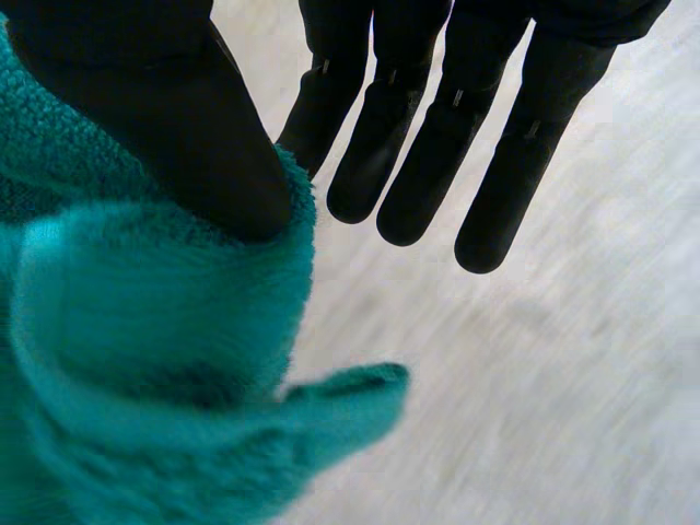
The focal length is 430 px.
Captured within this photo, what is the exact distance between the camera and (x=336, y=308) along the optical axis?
0.502m

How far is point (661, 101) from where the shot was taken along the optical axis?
55.7cm

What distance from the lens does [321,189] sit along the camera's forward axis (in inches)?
22.37

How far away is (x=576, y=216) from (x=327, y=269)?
12.03 inches

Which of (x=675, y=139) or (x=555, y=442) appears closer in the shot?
(x=555, y=442)

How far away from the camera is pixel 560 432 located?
427 mm

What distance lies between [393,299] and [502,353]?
0.132 m

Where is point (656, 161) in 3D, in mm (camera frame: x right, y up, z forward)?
(384, 121, 527)

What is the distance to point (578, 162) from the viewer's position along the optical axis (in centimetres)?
53.8

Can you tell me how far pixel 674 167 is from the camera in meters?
0.521

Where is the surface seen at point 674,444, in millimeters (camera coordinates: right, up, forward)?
(319, -181, 415)

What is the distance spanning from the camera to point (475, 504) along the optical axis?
41.0 cm

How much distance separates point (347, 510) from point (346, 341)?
0.167 m

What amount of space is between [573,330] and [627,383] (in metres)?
0.070

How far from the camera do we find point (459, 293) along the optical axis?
0.490m

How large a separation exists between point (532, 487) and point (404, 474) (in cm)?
12.3

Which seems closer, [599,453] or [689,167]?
[599,453]

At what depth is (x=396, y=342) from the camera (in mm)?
477

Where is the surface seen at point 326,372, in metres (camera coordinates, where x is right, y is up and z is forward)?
(-0.022, -0.125, 0.474)

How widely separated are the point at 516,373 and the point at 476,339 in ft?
0.173

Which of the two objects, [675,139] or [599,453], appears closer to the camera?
[599,453]
